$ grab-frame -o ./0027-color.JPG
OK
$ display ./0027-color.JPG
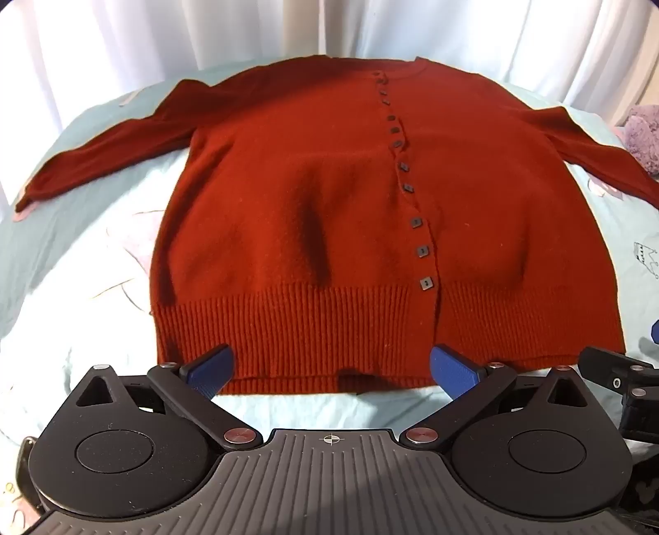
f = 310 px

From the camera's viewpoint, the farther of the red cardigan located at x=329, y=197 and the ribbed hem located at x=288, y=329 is the red cardigan.
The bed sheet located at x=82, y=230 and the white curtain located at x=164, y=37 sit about forty-two centimetres from each other.
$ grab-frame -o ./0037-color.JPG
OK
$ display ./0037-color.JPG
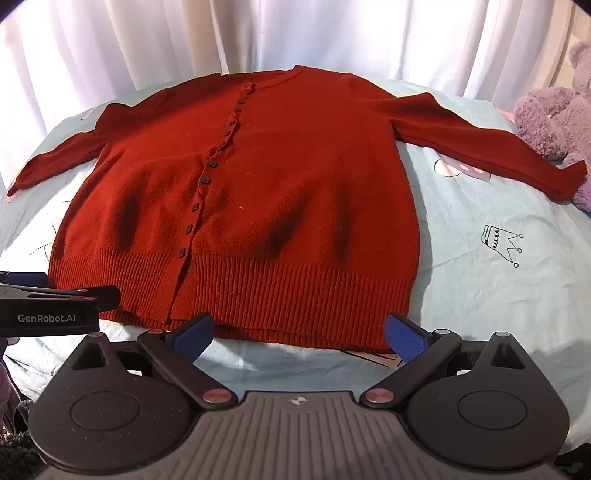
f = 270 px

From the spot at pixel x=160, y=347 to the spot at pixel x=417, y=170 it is thirty-five centimetres.
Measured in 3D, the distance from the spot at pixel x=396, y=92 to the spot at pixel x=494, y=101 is thirty-nine centimetres.
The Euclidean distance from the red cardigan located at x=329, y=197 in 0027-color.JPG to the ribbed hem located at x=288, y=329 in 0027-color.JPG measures eleven centimetres.
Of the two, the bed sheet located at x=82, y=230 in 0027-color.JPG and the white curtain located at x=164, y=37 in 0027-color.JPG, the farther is the white curtain.
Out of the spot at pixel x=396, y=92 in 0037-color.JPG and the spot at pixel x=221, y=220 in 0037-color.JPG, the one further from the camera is the spot at pixel x=396, y=92 in 0037-color.JPG.
